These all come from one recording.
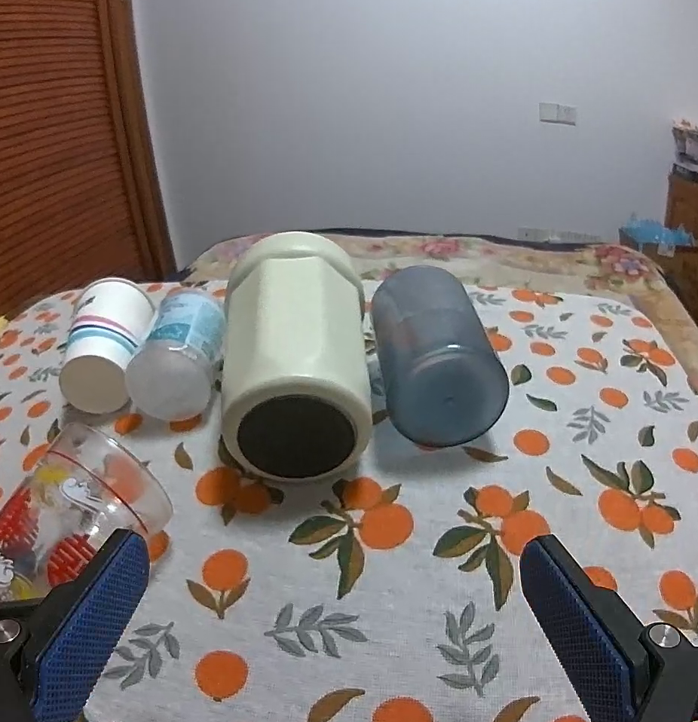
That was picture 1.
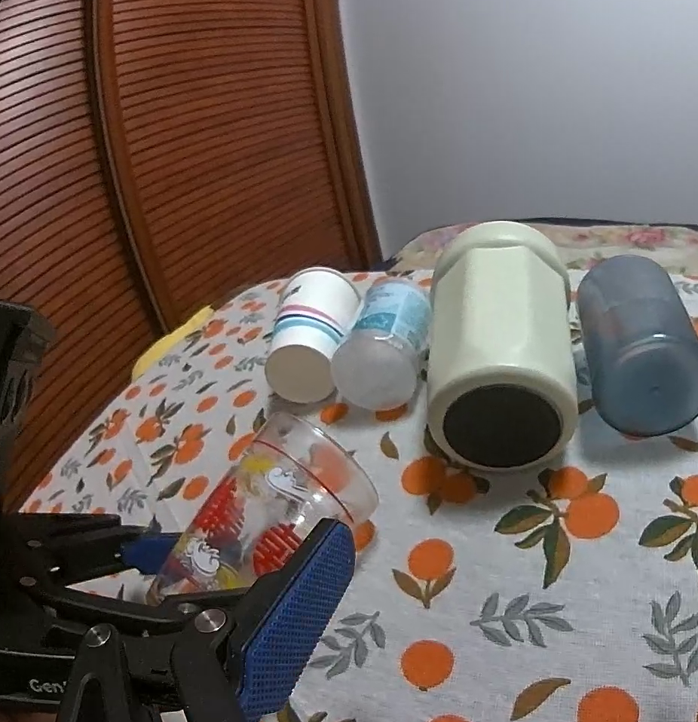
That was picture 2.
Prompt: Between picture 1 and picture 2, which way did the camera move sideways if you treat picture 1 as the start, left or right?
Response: Left

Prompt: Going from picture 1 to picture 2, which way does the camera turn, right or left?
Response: Left

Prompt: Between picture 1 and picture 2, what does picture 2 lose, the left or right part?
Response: Right

